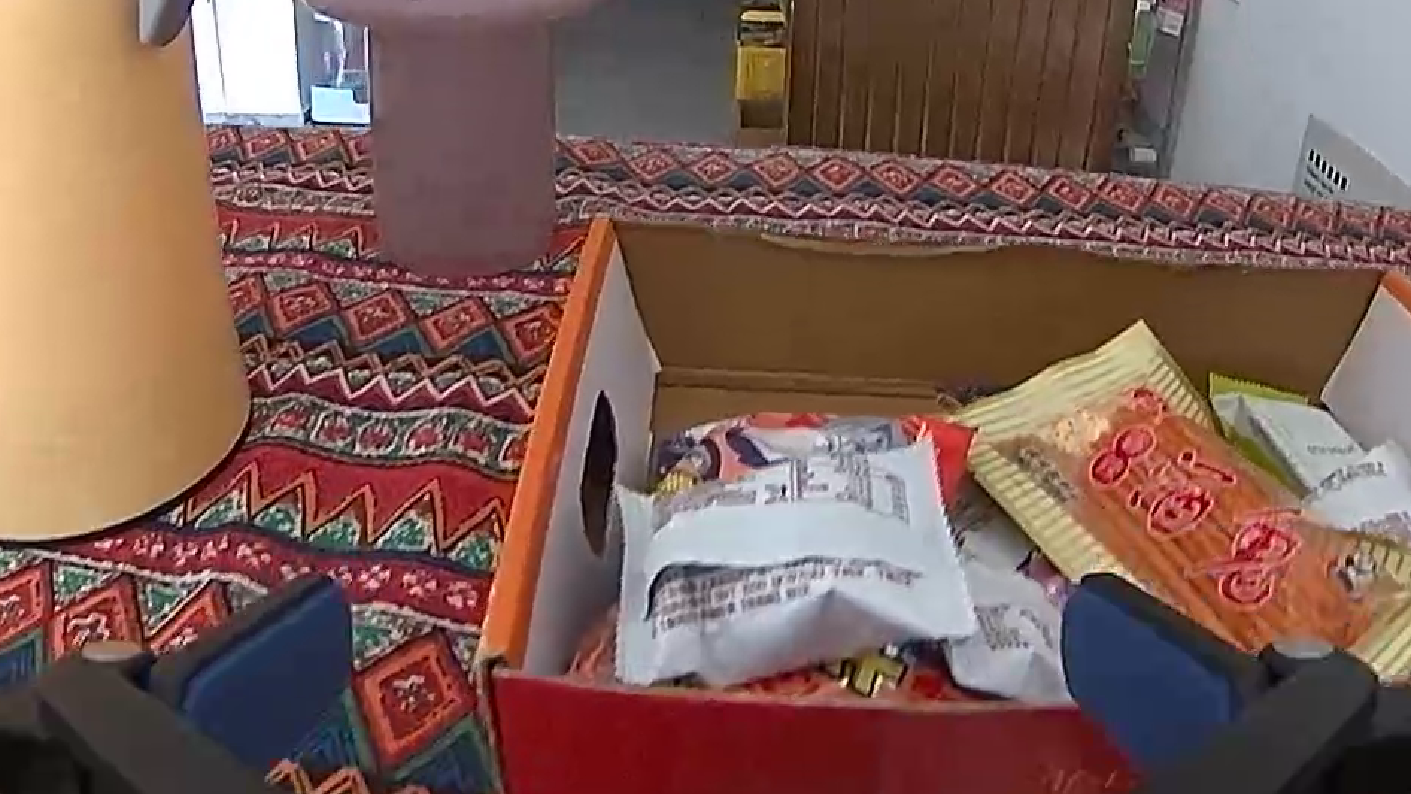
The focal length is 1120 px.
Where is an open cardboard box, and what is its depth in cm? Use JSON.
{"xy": [1023, 285], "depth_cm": 40.8}
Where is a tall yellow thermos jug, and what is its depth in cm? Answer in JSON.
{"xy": [9, 106], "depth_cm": 26.5}
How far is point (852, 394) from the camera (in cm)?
42.8
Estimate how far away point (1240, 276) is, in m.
0.401
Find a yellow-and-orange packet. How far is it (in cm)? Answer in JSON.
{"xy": [1188, 494], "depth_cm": 31.1}
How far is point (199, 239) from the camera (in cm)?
34.4
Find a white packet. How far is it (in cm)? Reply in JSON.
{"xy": [785, 554], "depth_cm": 22.9}
